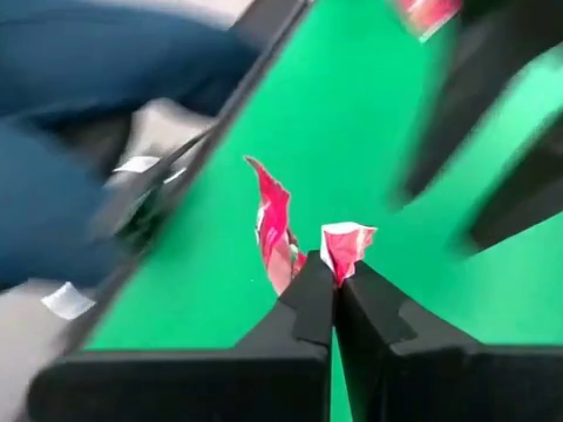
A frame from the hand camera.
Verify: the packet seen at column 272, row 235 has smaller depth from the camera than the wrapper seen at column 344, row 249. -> No.
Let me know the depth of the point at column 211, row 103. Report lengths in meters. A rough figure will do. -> 0.62
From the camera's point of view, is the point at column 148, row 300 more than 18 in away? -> No.
